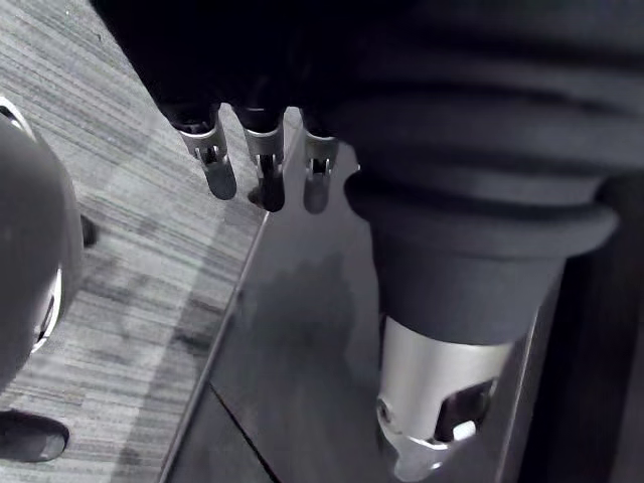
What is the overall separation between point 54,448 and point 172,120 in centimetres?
65.5

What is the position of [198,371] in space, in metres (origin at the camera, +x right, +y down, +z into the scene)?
(-0.267, 0.245, 0.612)

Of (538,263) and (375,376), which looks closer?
(538,263)

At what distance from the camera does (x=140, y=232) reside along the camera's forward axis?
552mm

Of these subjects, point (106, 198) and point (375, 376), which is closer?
point (375, 376)

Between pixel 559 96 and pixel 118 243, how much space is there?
64.0 cm

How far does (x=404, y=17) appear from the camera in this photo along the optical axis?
0.040m

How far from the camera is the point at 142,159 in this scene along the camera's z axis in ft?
1.810

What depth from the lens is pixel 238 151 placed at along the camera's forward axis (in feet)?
2.133

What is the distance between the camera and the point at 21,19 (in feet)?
1.487

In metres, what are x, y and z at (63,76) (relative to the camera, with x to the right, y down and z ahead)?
(-0.438, -0.287, 0.487)

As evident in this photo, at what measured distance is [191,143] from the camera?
13.6 centimetres

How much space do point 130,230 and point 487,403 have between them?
0.622 m

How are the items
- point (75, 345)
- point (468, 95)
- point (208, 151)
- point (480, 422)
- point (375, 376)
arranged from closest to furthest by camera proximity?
point (468, 95) < point (480, 422) < point (208, 151) < point (375, 376) < point (75, 345)

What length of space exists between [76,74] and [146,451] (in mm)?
678

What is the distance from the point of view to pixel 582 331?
3.76 inches

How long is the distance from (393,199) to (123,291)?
623mm

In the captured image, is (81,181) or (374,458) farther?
(81,181)

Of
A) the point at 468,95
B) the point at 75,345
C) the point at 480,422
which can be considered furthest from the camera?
the point at 75,345

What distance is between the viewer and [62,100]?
48.8 centimetres

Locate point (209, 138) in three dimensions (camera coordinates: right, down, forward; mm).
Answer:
(-53, -49, 132)

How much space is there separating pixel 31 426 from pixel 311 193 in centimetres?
62.5

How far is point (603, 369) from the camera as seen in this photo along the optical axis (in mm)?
88
